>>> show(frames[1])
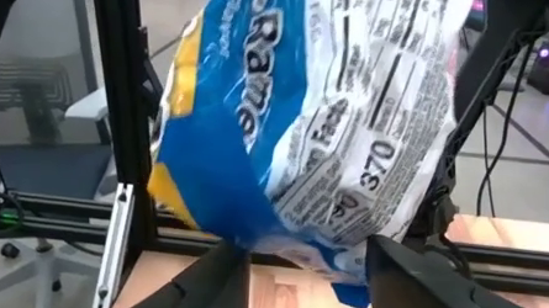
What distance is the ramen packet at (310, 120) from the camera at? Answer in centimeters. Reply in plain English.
The scene depth at the ramen packet at (310, 120) is 9.4 centimeters.
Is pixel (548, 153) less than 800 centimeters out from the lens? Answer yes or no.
yes
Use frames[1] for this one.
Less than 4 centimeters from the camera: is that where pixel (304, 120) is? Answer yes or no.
no
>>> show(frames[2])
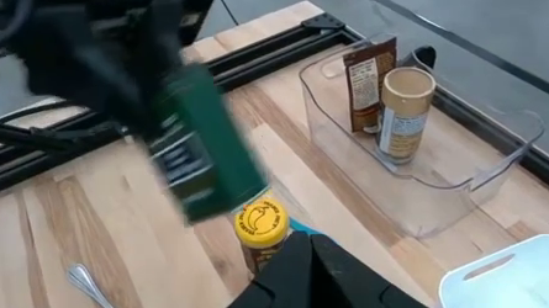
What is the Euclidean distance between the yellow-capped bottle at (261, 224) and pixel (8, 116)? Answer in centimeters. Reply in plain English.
The vector from the yellow-capped bottle at (261, 224) to pixel (8, 116) has a length of 54.4 centimeters.
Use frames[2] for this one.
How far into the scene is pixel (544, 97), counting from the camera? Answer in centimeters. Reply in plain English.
The camera sees pixel (544, 97) at a depth of 199.3 centimeters.
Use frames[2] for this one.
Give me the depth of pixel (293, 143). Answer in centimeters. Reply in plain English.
Pixel (293, 143) appears at a camera distance of 58.4 centimeters.
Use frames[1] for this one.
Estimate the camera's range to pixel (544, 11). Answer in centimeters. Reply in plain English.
The z-distance from the camera to pixel (544, 11) is 42.4 centimeters.
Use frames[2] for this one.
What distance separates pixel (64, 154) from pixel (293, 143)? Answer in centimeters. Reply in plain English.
In the real scene, pixel (64, 154) and pixel (293, 143) are separated by 33.6 centimeters, point to point.
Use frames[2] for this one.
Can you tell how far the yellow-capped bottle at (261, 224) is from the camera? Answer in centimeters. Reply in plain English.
The distance between the lens and the yellow-capped bottle at (261, 224) is 35.8 centimeters.
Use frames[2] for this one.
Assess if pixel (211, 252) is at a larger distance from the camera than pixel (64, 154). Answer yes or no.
no
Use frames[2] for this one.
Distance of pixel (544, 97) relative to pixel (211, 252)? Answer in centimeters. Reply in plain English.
Pixel (211, 252) and pixel (544, 97) are 211.4 centimeters apart.
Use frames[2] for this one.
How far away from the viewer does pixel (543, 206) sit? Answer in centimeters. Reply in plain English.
The camera is separated from pixel (543, 206) by 47.4 centimeters.
